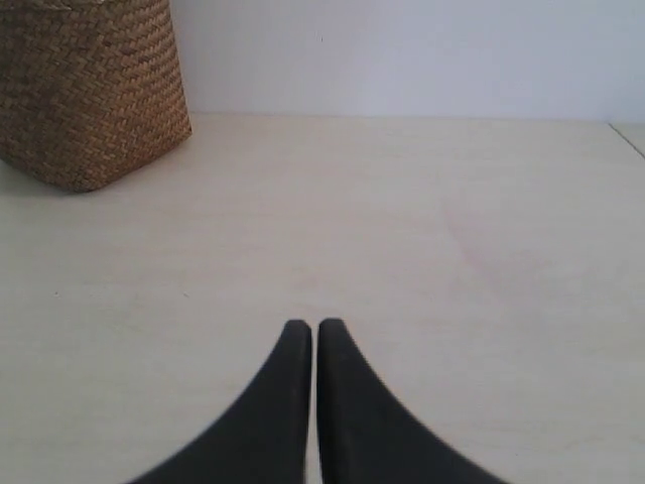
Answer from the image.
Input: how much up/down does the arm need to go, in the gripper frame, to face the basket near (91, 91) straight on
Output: Around 2.4 cm up, I think.
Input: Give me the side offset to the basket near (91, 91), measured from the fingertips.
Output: Best guess: 19.9 cm to the left.
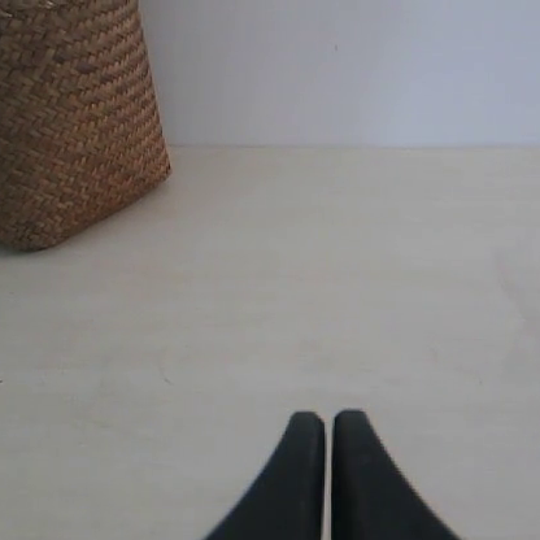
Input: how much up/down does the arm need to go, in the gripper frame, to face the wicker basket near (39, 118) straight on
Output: Around 2.3 cm up, I think.
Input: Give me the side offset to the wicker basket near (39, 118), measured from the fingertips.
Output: Best guess: 20.0 cm to the left.
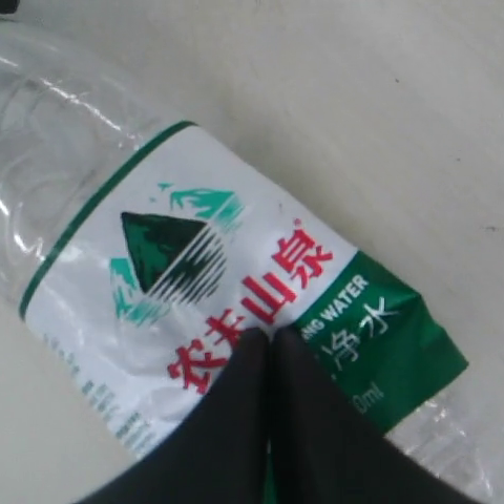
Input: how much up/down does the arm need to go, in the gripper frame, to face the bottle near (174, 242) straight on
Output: Around 2.7 cm up, I think.
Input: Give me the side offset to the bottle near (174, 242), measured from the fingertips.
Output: Best guess: 2.3 cm to the left.
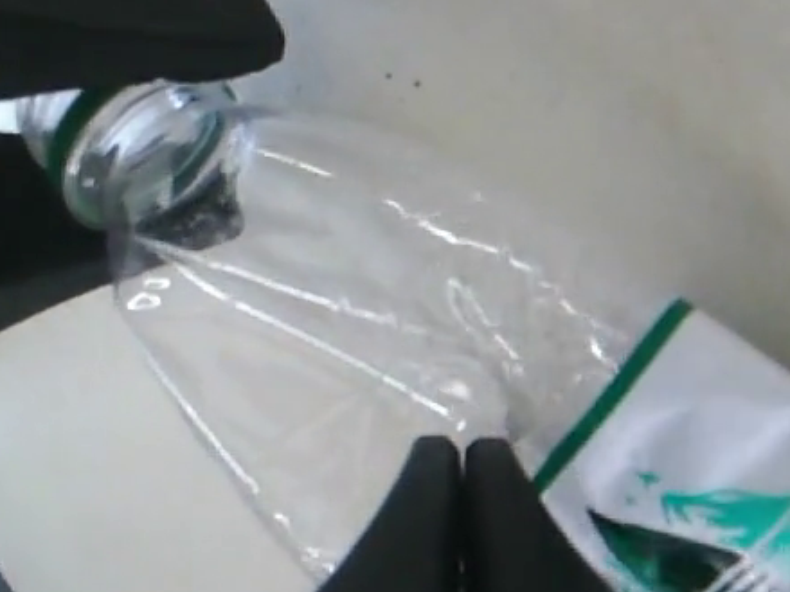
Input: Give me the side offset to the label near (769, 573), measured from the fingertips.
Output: Best guess: 3.3 cm to the right.
